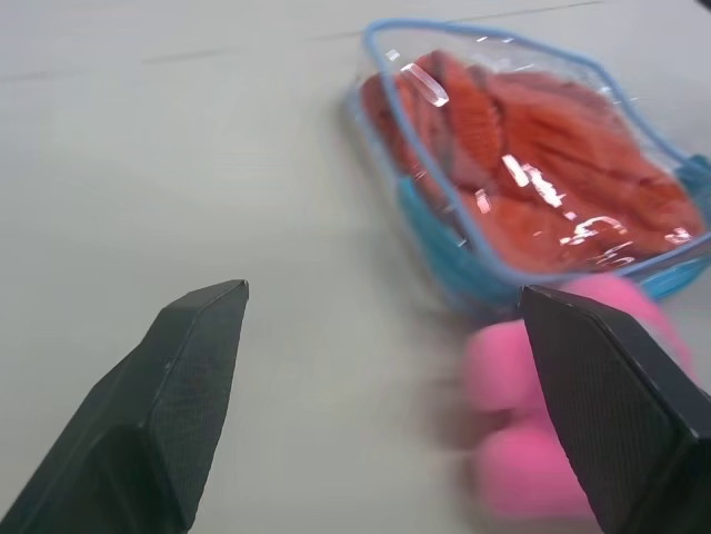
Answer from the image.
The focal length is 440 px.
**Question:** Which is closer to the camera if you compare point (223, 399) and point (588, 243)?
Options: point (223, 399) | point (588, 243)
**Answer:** point (223, 399)

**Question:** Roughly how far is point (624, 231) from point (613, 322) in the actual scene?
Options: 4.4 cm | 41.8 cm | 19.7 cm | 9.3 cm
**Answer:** 19.7 cm

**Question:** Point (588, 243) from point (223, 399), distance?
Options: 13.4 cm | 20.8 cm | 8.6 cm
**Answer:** 20.8 cm

